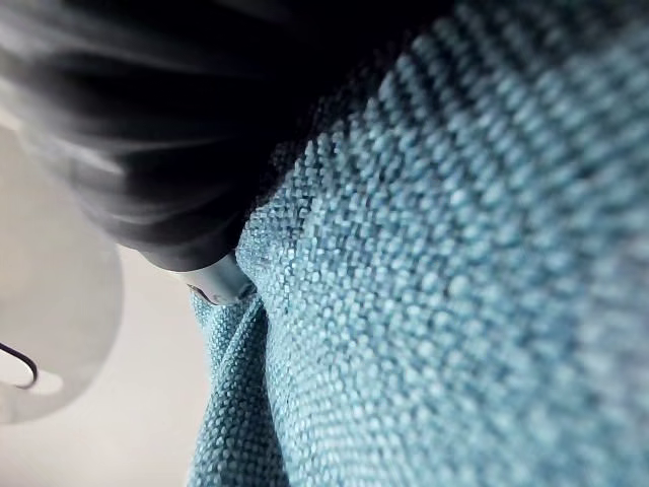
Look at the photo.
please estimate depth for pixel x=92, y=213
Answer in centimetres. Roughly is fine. 6
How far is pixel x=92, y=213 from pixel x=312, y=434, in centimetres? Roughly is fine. 6
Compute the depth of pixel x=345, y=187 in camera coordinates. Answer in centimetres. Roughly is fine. 5
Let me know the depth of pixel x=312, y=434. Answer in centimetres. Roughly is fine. 6
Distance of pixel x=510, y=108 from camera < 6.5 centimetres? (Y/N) Y
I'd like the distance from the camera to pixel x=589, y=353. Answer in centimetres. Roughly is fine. 4
